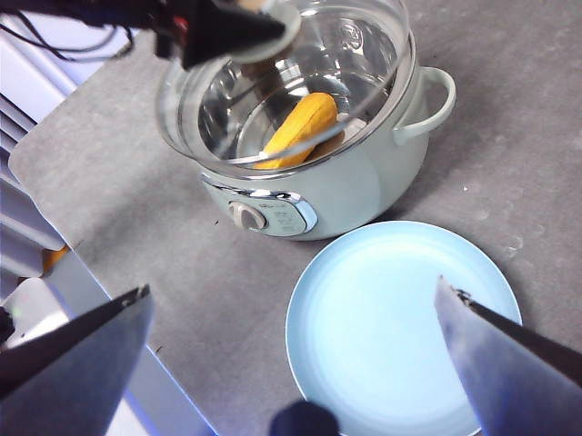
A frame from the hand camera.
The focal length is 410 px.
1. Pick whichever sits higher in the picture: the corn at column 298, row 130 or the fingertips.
In the picture, the corn at column 298, row 130 appears higher than the fingertips.
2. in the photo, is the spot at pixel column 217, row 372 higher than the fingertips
No.
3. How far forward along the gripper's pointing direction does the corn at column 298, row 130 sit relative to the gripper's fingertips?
31.1 cm from the fingertips.
